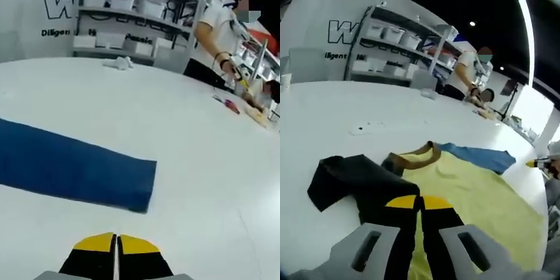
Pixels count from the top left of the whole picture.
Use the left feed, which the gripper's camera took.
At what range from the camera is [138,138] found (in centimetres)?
28.3

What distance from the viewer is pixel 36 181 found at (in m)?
0.158

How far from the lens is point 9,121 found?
0.778 feet

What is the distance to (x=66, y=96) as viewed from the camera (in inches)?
14.25

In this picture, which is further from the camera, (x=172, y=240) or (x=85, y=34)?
(x=85, y=34)

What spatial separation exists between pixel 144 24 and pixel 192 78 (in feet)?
5.713

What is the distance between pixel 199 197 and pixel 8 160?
27.6cm

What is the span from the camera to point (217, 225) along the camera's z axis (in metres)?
0.178

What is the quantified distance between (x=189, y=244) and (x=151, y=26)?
2784 millimetres

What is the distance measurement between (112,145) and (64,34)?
2510 mm

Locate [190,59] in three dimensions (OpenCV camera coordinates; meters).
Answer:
(0.407, -0.614, 1.095)

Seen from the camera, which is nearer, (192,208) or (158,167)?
(192,208)

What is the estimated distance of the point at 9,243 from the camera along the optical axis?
0.093 meters

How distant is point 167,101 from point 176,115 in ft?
0.281

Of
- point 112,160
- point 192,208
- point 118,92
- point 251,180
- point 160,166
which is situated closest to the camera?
point 192,208

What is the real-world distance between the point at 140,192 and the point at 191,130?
235 mm

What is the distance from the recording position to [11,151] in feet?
0.587

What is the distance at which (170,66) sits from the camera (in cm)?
184.7

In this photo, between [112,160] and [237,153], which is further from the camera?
[237,153]

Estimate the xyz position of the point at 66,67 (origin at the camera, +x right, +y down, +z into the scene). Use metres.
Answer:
(-0.296, -0.322, 0.596)

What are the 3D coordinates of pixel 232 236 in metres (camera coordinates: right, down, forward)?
(0.137, 0.125, 0.169)

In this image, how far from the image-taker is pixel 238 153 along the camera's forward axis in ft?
1.173

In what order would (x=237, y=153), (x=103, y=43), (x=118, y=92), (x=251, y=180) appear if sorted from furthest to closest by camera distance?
(x=103, y=43), (x=118, y=92), (x=237, y=153), (x=251, y=180)
